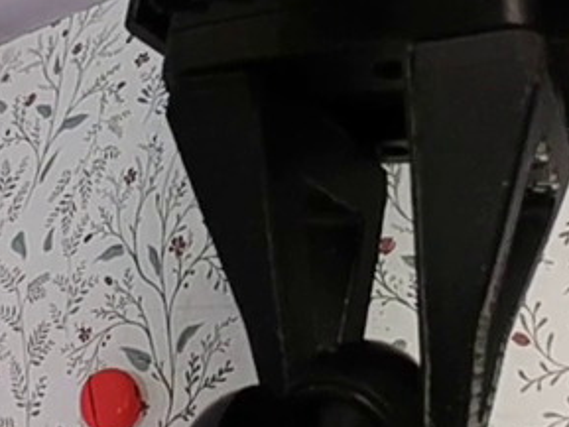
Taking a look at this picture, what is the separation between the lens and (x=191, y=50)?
0.118 metres

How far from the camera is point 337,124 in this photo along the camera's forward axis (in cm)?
14.0

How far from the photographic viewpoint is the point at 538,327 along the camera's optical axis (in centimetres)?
36.8

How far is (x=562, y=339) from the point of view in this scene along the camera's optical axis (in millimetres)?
359

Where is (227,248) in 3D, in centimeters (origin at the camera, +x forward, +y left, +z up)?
(11.9, 1.0, -0.6)

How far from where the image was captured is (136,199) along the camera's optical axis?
546 mm

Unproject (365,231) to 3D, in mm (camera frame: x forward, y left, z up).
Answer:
(154, -19, -4)

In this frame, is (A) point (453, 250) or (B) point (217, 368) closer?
(A) point (453, 250)

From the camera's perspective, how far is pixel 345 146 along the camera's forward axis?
0.144 meters

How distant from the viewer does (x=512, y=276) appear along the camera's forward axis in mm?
129

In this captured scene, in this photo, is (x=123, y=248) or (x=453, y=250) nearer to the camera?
(x=453, y=250)

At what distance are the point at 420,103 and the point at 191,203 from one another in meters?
0.428

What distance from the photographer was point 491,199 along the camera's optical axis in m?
0.097

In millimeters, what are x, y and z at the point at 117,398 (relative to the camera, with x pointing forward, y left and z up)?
(456, 119, -132)

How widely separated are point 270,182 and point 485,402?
0.055m

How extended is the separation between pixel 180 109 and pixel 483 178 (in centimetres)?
5.6

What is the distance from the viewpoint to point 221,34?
0.116m

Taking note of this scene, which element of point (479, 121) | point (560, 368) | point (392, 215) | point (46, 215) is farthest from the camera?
point (46, 215)

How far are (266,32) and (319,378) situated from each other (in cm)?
5.8

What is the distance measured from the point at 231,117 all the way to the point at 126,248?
0.433 m

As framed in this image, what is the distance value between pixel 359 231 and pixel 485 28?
0.222 ft

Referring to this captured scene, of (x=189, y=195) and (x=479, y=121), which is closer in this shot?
(x=479, y=121)

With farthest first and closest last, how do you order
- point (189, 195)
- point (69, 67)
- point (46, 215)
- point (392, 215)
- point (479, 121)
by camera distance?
point (69, 67), point (46, 215), point (189, 195), point (392, 215), point (479, 121)
